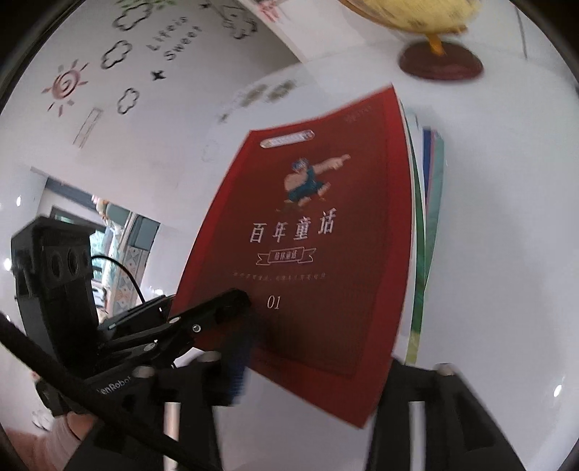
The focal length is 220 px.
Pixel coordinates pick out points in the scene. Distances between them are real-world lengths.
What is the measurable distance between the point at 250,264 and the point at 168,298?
3.30 inches

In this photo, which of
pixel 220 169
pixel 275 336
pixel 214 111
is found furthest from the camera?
pixel 214 111

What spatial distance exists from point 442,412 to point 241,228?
0.545ft

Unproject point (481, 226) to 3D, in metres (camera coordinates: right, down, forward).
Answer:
(0.153, -0.024, 0.131)

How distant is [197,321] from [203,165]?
0.45 m

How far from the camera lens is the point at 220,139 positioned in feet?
1.47

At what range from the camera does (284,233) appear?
14.7 cm

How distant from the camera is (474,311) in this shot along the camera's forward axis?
121 millimetres

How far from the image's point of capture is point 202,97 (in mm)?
1136

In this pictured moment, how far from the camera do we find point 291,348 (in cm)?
11.2

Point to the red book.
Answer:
(318, 254)

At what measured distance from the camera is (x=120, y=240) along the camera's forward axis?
1.20 metres

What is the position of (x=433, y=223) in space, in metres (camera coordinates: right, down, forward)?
(0.107, -0.025, 0.143)

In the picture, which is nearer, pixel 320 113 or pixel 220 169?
pixel 320 113

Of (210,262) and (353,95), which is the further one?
(353,95)

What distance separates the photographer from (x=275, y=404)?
0.626 feet

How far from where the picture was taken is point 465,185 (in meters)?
0.14

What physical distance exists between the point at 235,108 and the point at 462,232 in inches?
22.62
